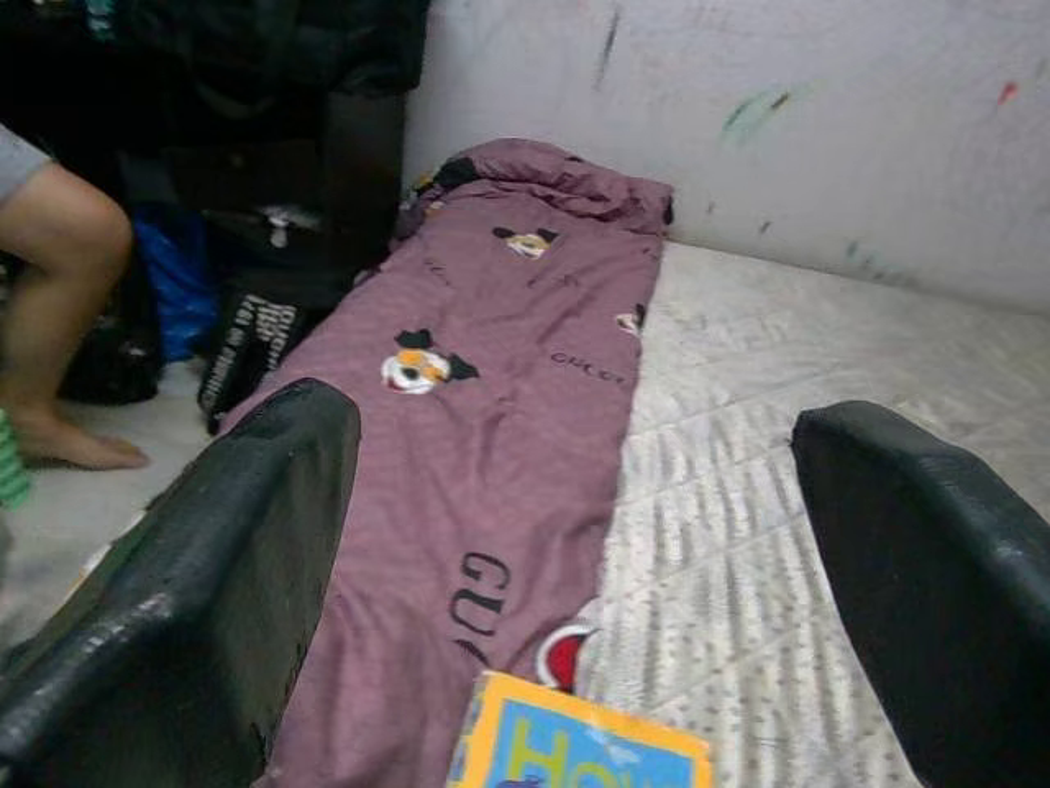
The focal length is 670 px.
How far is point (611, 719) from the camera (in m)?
0.460
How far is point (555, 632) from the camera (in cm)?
51.0
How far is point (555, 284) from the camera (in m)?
1.060
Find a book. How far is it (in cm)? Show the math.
Location: (575, 747)
Opposite edges: (463, 730), (680, 730)
Span in the image = 680 - 463 = 217 px
Physical span ~ 15.0 cm
Depth = focal length * physical span / span in the image = 670 * 15.0 / 217 = 46.3 cm
